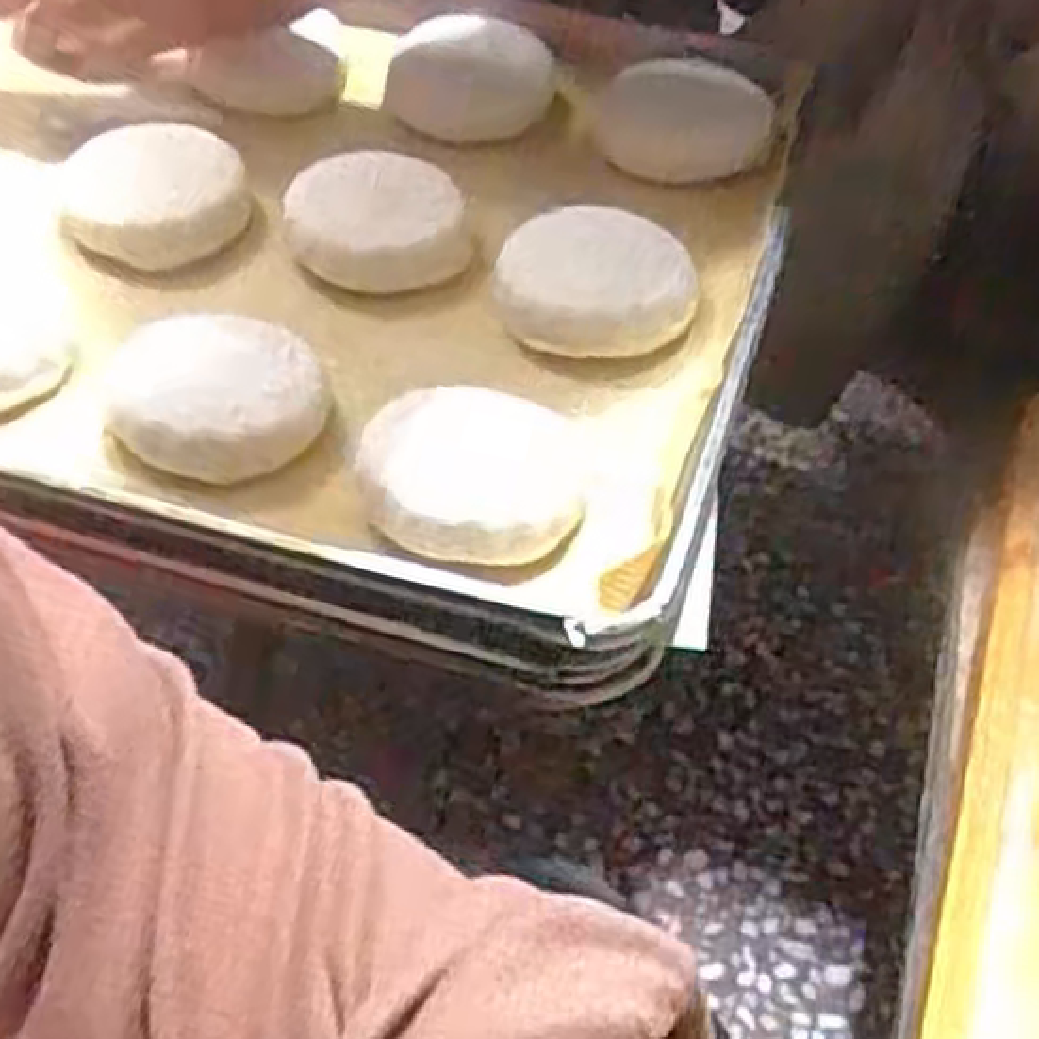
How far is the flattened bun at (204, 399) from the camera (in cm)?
55.6
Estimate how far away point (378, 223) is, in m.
0.622
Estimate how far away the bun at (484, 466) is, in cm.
52.4
